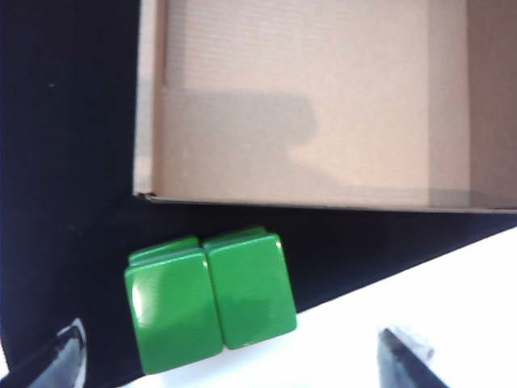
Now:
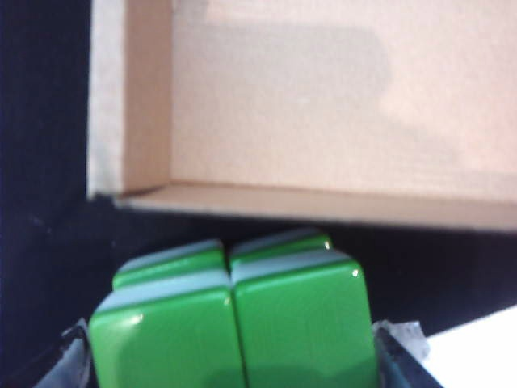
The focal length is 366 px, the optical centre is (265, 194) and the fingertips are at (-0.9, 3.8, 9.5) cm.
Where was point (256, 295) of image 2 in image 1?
[221, 254]
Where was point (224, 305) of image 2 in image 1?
[202, 261]
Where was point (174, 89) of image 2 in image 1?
[164, 141]
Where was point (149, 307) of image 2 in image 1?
[158, 263]
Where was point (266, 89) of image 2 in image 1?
[224, 139]
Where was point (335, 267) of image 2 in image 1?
[266, 236]
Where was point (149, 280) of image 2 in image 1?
[156, 255]
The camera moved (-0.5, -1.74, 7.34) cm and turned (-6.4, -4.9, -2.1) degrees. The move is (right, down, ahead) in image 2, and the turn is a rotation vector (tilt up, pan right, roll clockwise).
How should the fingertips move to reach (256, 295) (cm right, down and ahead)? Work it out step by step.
Same point in image 1: (221, 254)
Lens distortion: small
Corrected for the turn = (221, 254) rotated by (6.4, 4.9, 2.1) degrees = (251, 211)
Parallax in y = 211 - 295 = -84 px
Pixels from centre = 211 - 194 = 17 px
Depth = (focal length * move down - pixels from centre * move ahead) / parallax = (366 * (-1.74) - 17 * 7.34) / (-84) = (-636.84 - 124.78) / (-84) = -761.62 / (-84) = 9.1 cm
Right of the camera = (x - centre x) * depth / focal length = (256 - 265) * 9.1 / 366 = -0.2 cm
Down from the camera = (y - centre y) * depth / focal length = (295 - 194) * 9.1 / 366 = 2.5 cm
Offset = (right, down, depth) - fingertips = (-0.2, 2.5, 9.1) - (-0.9, 3.8, 9.5) = (0.7, -1.3, -0.4) cm
Is that point where the fingertips would close? maybe
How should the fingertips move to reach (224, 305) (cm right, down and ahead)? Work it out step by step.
Same point in image 1: (202, 261)
Lens distortion: small
Corrected for the turn = (202, 261) rotated by (6.4, 4.9, 2.1) degrees = (233, 217)
Parallax in y = 217 - 305 = -88 px
Pixels from centre = 217 - 194 = 23 px
Depth = (focal length * move down - pixels from centre * move ahead) / parallax = (366 * (-1.74) - 23 * 7.34) / (-88) = (-636.84 - 168.82) / (-88) = -805.66 / (-88) = 9.2 cm
Right of the camera = (x - centre x) * depth / focal length = (224 - 265) * 9.2 / 366 = -1.0 cm
Down from the camera = (y - centre y) * depth / focal length = (305 - 194) * 9.2 / 366 = 2.8 cm
Offset = (right, down, depth) - fingertips = (-1.0, 2.8, 9.2) - (-0.9, 3.8, 9.5) = (-0.1, -1.0, -0.3) cm
Is that point where the fingertips would close? maybe
